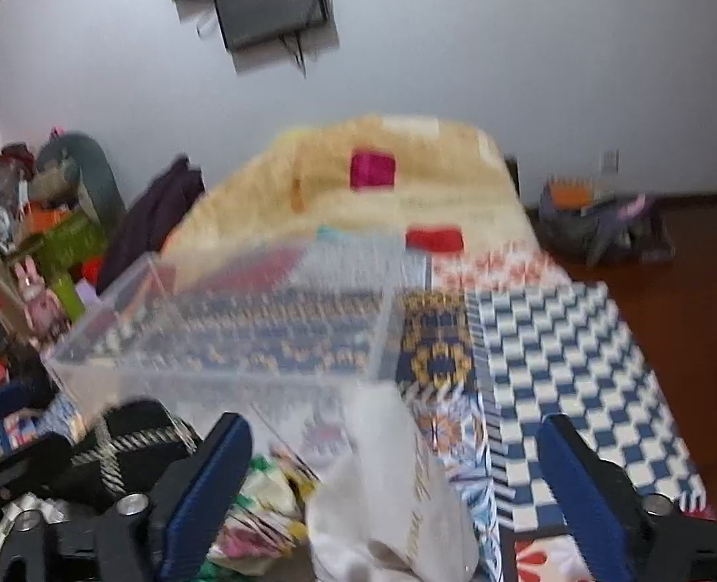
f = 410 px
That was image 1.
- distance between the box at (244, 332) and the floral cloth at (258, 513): 22 cm
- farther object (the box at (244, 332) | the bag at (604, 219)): The bag
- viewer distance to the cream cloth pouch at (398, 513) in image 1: 14 cm
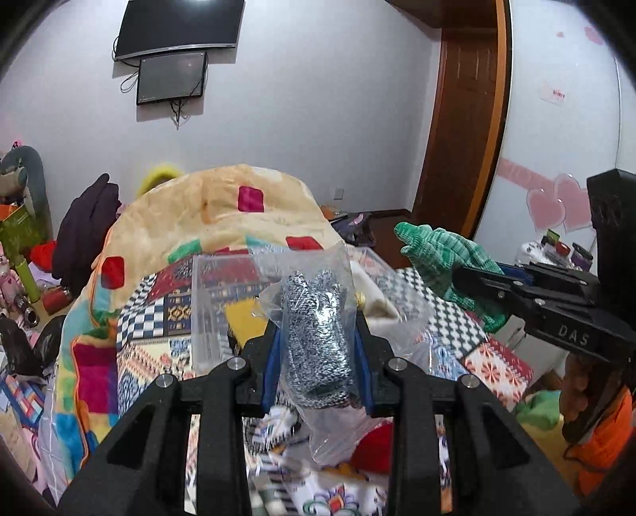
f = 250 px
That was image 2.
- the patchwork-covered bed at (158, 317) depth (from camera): 27 cm
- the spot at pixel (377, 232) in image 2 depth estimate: 200 cm
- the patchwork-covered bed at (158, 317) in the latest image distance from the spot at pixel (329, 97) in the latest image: 169 cm
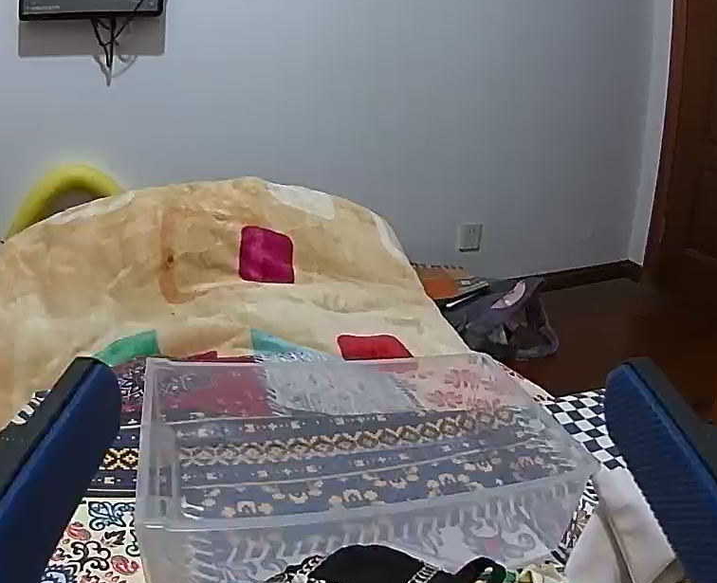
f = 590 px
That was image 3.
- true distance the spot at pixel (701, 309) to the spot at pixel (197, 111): 197 cm
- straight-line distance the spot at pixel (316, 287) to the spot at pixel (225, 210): 18 cm
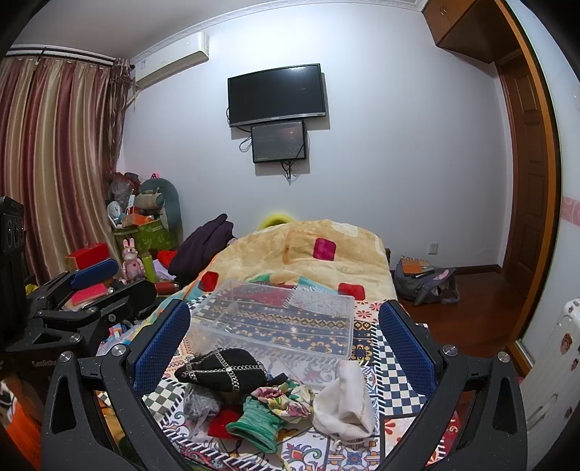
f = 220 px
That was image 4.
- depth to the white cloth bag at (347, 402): 19 cm
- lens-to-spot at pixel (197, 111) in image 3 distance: 153 cm
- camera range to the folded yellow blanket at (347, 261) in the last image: 83 cm
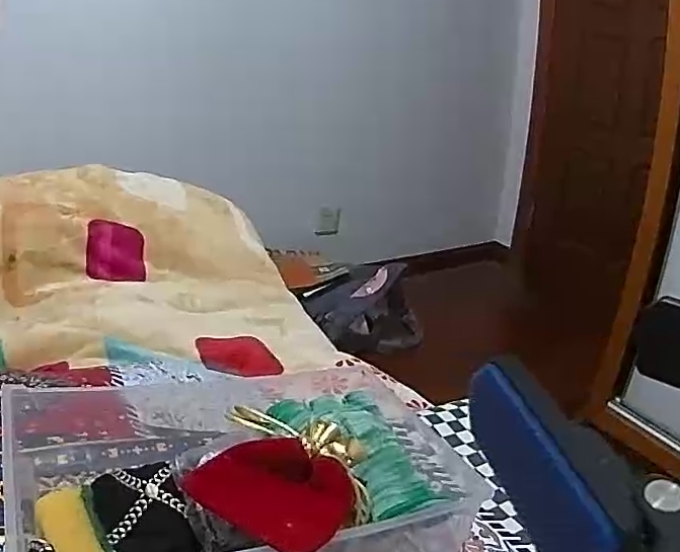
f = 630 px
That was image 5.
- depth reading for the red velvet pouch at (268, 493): 30 cm
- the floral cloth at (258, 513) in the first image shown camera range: 16 cm
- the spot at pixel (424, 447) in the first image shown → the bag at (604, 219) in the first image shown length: 132 cm
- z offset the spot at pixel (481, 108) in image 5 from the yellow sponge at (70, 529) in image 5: 202 cm
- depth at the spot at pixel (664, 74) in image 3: 203 cm
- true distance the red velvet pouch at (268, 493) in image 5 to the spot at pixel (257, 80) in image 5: 159 cm
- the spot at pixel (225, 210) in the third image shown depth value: 87 cm
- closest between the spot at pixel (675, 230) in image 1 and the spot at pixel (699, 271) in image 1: The spot at pixel (699, 271) in image 1
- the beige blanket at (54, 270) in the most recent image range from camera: 74 cm
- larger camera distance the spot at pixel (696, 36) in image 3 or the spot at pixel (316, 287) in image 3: The spot at pixel (696, 36) in image 3
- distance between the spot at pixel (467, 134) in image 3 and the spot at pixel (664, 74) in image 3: 97 cm
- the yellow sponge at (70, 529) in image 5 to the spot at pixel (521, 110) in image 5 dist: 239 cm
